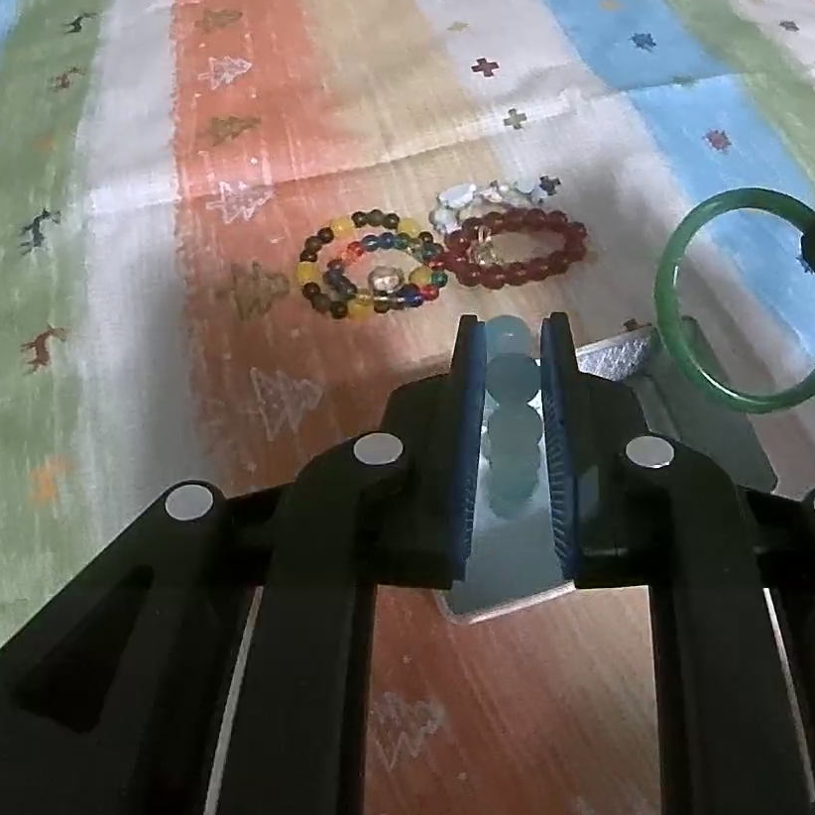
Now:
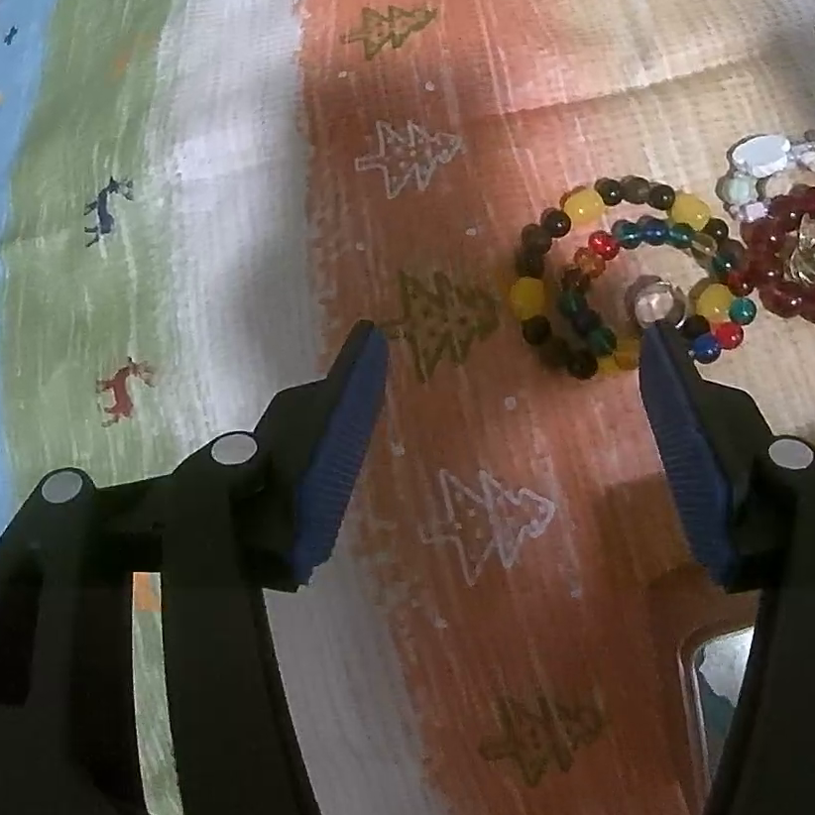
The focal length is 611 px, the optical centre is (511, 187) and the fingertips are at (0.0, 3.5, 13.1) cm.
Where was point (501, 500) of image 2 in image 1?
[289, 386]
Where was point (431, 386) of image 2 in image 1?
[248, 323]
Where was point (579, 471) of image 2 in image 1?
[338, 370]
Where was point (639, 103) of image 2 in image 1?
[381, 171]
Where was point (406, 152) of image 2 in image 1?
[237, 199]
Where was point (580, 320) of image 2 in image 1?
[339, 285]
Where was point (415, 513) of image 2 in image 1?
[236, 394]
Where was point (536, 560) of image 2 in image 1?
[311, 423]
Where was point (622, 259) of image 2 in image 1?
[366, 256]
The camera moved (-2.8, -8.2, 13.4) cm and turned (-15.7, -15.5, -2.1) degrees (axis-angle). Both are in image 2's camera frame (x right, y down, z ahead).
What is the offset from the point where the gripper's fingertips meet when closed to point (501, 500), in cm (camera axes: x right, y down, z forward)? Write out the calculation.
Same point in image 1: (289, 386)
Lens distortion: large, but it mostly cancels out here
With the camera's turn undone = (289, 386) rotated by (15.7, 15.5, 2.1) degrees = (466, 201)
Parallax in y = 201 − 500 = -299 px
Pixels from centre = 201 − 187 = 14 px
Depth = (focal length × move down − pixels from centre × move ahead) ÷ parallax = (611 × (-8.2) − 14 × 13.4) ÷ (-299) = (-5010.2 − 187.6) ÷ (-299) = -5197.8 ÷ (-299) = 17.4 cm
Right of the camera ≈ -0.3 cm
Down from the camera ≈ 9.8 cm
Offset = (right, down, depth) − fingertips = (-0.3, 9.8, 17.4) − (0.0, 3.5, 13.1) = (-0.3, 6.3, 4.3) cm
Between the fingers? no
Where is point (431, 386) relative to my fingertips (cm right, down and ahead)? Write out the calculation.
Same point in image 1: (248, 323)
Lens distortion: large, but it mostly cancels out here
With the camera's turn undone = (248, 323) rotated by (15.7, 15.5, 2.1) degrees = (430, 143)
Parallax in y = 143 − 386 = -243 px
Pixels from centre = 143 − 187 = -44 px
Depth = (focal length × move down − pixels from centre × move ahead) ÷ parallax = (611 × (-8.2) − (-44) × 13.4) ÷ (-243) = (-5010.2 − (-589.6)) ÷ (-243) = -4420.6 ÷ (-243) = 18.2 cm
Right of the camera ≈ -2.5 cm
Down from the camera ≈ 6.2 cm
Offset = (right, down, depth) − fingertips = (-2.5, 6.2, 18.2) − (0.0, 3.5, 13.1) = (-2.5, 2.7, 5.1) cm
Between the fingers? no
